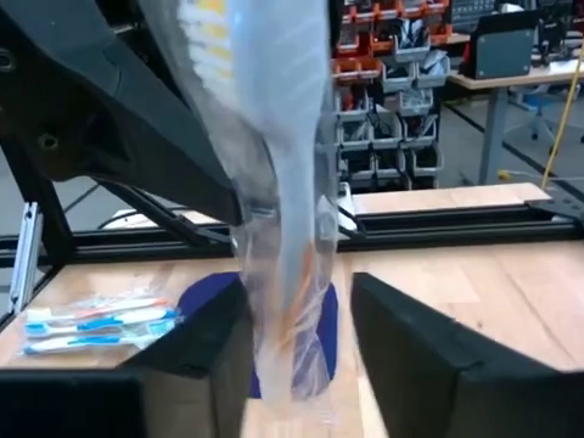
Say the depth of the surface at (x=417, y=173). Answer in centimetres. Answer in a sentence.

The surface at (x=417, y=173) sits 216.2 cm from the camera.

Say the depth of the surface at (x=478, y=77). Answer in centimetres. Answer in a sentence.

The surface at (x=478, y=77) sits 189.1 cm from the camera.

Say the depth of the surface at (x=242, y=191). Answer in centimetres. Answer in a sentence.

The surface at (x=242, y=191) sits 7.8 cm from the camera.

